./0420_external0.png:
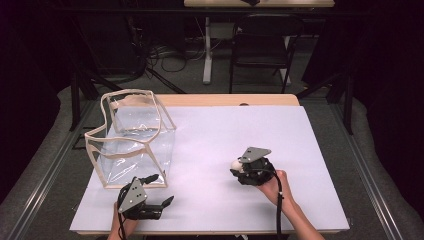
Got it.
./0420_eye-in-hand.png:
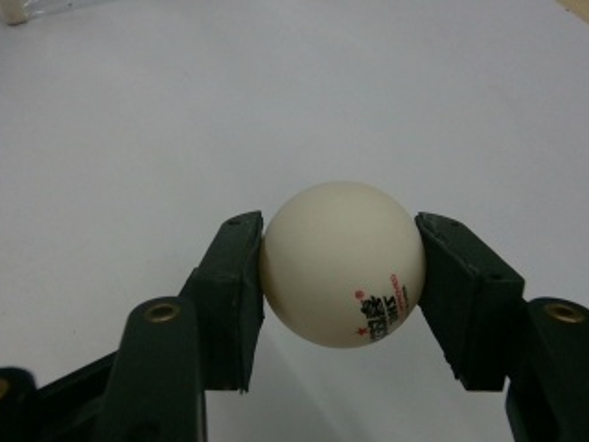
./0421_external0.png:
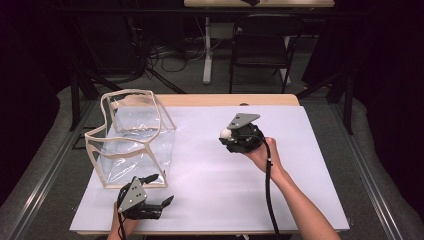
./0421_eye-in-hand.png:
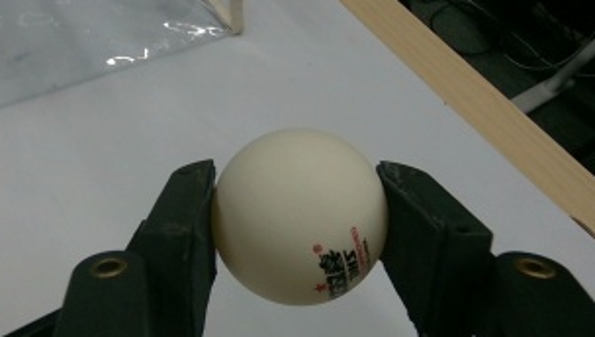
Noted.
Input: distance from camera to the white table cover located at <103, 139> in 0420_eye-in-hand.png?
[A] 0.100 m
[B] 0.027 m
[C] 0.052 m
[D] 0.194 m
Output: [D]
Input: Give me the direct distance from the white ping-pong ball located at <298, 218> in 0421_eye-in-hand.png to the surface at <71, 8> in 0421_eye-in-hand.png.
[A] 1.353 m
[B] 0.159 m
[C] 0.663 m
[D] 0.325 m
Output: [D]
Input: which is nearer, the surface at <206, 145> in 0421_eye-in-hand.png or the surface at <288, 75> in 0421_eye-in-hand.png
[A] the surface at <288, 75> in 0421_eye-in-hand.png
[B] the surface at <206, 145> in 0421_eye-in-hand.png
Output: [B]
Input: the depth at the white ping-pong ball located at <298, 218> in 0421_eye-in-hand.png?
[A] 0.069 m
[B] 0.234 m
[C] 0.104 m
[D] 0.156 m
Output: [A]
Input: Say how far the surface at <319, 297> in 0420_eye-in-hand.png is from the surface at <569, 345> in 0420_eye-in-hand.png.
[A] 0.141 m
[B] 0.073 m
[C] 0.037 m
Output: [C]
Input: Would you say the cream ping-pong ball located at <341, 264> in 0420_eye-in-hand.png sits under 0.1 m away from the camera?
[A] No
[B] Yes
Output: [B]
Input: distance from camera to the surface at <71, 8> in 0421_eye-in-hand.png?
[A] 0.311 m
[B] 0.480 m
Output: [A]
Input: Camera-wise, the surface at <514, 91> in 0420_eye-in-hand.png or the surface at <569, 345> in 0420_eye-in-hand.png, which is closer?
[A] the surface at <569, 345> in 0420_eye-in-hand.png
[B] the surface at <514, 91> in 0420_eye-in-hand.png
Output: [A]
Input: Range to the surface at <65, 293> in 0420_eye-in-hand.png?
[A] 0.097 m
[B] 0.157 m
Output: [B]
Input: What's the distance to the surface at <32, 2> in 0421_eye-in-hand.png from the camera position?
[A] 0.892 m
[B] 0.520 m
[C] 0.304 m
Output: [C]
